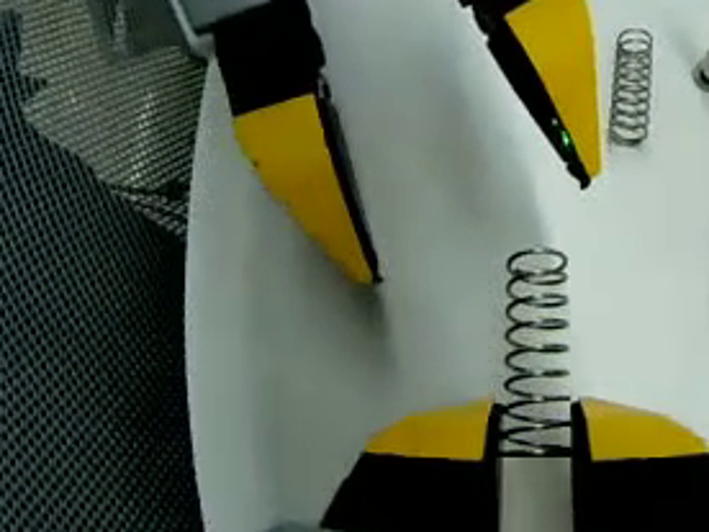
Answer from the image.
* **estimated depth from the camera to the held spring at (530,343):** 16.8 centimeters
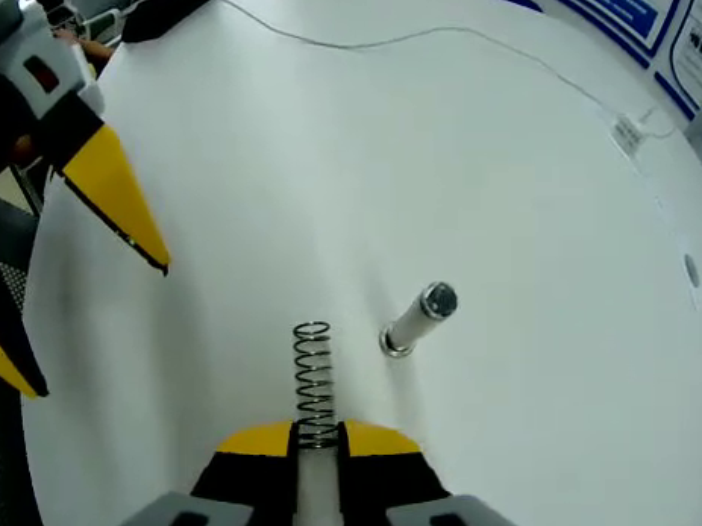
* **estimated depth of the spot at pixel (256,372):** 13.2 centimeters
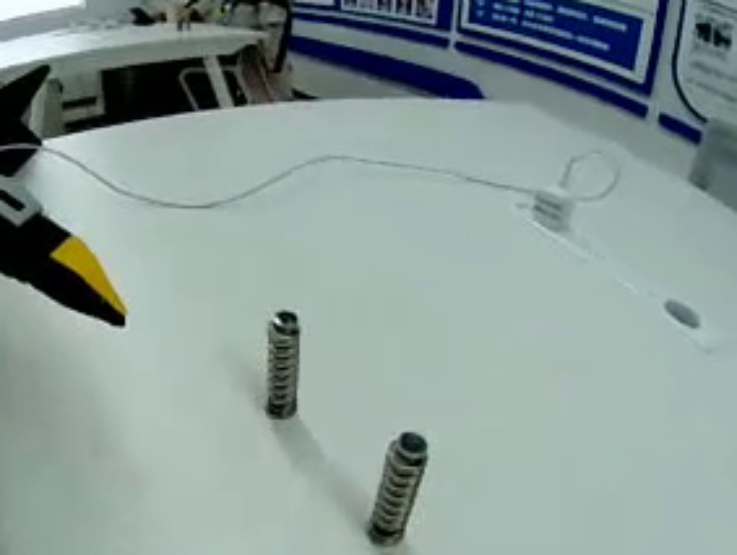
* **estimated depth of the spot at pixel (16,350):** 28.9 centimeters
